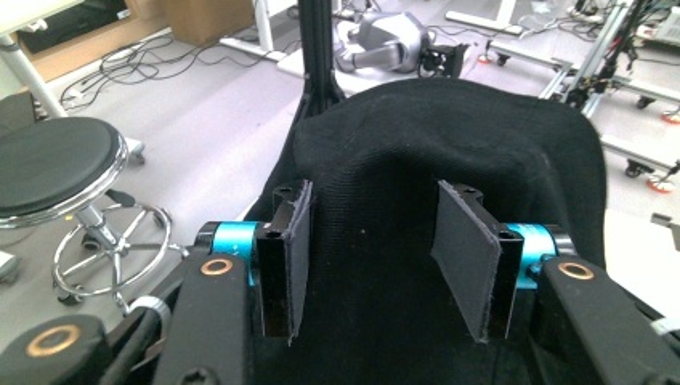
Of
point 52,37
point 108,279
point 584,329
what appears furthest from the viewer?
point 52,37

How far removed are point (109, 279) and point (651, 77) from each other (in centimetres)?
262.9

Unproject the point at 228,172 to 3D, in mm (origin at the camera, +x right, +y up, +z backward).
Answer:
(-434, 74, -1369)

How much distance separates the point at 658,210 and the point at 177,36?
255.0 centimetres

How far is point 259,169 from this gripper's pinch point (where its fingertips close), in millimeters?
1313

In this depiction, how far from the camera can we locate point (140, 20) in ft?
6.844

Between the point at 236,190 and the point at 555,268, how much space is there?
4.295 feet

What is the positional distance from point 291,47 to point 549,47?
1.550 meters

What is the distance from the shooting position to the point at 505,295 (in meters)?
0.078

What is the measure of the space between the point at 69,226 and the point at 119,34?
1380 mm

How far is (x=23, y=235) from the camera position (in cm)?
116.7

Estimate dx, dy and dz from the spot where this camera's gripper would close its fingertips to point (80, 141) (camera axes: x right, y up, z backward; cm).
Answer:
(-58.6, 11.6, -65.5)

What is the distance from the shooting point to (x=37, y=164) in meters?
0.718

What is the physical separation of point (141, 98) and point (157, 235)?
3.037 ft

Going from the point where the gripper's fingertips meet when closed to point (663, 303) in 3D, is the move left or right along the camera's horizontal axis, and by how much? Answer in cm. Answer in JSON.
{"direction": "right", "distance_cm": 32.6}

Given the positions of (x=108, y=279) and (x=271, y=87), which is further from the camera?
(x=271, y=87)

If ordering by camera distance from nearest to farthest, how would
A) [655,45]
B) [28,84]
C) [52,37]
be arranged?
[28,84]
[52,37]
[655,45]

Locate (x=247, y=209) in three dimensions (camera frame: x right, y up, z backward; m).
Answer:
(-0.324, -0.065, -1.238)

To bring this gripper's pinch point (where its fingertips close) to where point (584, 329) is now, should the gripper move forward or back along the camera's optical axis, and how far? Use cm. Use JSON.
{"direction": "back", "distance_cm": 5.8}

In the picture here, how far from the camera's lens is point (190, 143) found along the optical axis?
4.865 ft

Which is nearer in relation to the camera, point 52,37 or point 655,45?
point 52,37

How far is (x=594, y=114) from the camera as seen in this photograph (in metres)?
1.610

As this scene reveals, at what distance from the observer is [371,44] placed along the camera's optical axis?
5.675 ft

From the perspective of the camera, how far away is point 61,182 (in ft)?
2.253

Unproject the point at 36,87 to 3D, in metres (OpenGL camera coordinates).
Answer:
(-1.114, 0.382, -1.268)

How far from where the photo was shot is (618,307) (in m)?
0.058

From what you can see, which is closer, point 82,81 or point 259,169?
point 259,169
